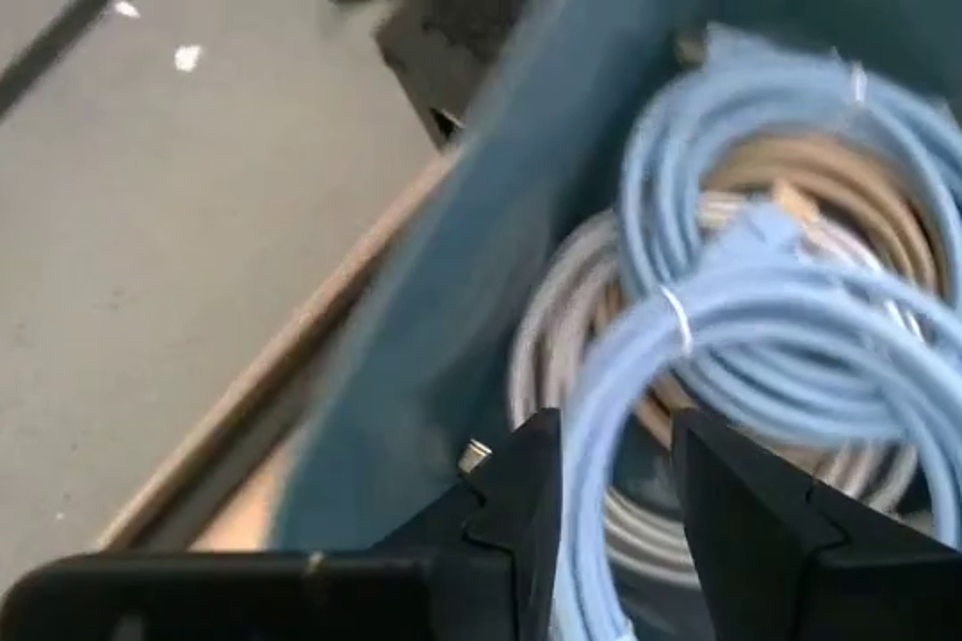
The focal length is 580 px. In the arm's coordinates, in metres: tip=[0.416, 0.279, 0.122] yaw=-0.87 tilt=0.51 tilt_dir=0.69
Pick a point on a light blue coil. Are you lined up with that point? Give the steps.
Light blue coil: pixel (585, 467)
Spot straight below the gripper: (601, 425)
Error right in the image ≈ -0.003 m
Error up in the image ≈ -0.010 m
Image right, in the arm's axes = (cos(yaw), sin(yaw)) = (cos(-0.87), sin(-0.87)) = (0.645, -0.764)
Image up, in the arm's axes = (-sin(yaw), cos(yaw)) = (0.764, 0.645)
Move = error right × image right + error up × image up = -0.003 × (0.645, -0.764) + (-0.010) × (0.764, 0.645) = (-0.010, -0.004) m
New position = tip + move = (0.416, 0.279) + (-0.010, -0.004) = (0.406, 0.275) m
Length of the move = √((-0.010)² + (-0.004)²) = 0.011 m
Lined up (within 0.02 m)? 0.011 < 0.02, so yes
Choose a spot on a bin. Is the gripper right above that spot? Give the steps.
Bin: pixel (433, 303)
Spot straight below the gripper: (601, 425)
Error right in the image ≈ -0.039 m
Error up in the image ≈ 0.029 m
Image right, in the arm's axes = (cos(yaw), sin(yaw)) = (cos(-0.87), sin(-0.87)) = (0.645, -0.764)
Image up, in the arm's axes = (-sin(yaw), cos(yaw)) = (0.764, 0.645)
Move = error right × image right + error up × image up = -0.039 × (0.645, -0.764) + 0.029 × (0.764, 0.645) = (-0.003, 0.049) m
New position = tip + move = (0.416, 0.279) + (-0.003, 0.049) = (0.413, 0.328) m
Length of the move = √((-0.003)² + 0.049²) = 0.049 m
Lined up (within 0.02 m)? 0.049 ≥ 0.02, so no
